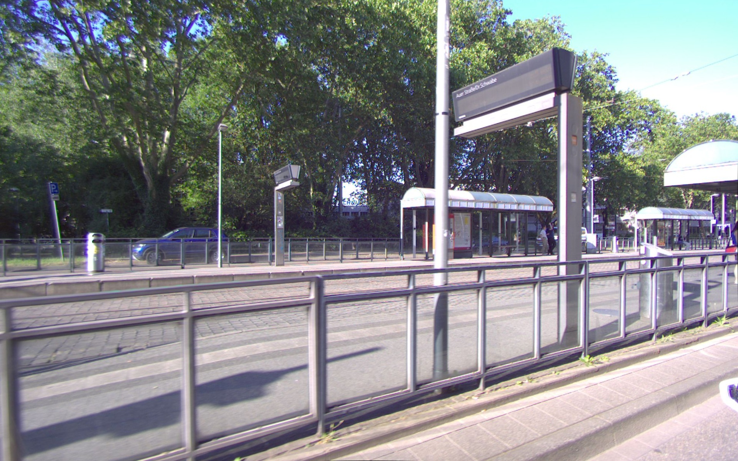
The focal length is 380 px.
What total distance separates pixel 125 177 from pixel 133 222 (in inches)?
140

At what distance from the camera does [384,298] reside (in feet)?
27.5

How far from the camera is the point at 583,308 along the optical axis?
12.3 feet

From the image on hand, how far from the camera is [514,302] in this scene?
6.25m

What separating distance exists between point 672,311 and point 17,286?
1212 cm

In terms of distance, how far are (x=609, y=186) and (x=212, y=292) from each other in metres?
44.7

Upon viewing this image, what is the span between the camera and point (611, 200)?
4141 centimetres

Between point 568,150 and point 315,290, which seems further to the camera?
point 315,290

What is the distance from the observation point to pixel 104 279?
900 centimetres

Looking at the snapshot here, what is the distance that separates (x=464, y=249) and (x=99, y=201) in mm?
20572

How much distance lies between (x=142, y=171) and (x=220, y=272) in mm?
14189

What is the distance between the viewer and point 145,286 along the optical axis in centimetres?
942

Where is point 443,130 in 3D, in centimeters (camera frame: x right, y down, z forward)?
(56, -77, 295)

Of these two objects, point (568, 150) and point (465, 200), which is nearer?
point (568, 150)

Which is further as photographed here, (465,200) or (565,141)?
(465,200)

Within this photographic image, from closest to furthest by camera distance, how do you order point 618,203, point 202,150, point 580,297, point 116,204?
1. point 580,297
2. point 116,204
3. point 202,150
4. point 618,203

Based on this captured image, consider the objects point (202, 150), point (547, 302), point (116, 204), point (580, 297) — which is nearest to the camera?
point (580, 297)

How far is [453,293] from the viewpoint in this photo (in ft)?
9.56

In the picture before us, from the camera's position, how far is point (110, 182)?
74.4ft

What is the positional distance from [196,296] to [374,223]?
75.0ft

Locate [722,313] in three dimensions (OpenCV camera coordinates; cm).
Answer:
(531, 117, 572)

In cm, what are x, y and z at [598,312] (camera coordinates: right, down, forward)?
(337, 114, 563)

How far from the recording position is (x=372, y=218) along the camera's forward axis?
2983 centimetres
